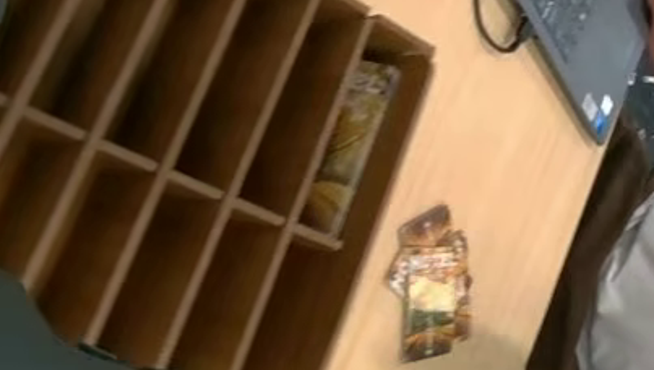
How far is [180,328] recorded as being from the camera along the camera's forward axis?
30.2 cm

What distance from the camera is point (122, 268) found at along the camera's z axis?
0.299 meters

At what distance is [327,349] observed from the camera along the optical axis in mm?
314

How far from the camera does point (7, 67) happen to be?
31.3cm

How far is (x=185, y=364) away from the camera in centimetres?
32.0

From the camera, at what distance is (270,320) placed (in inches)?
13.34
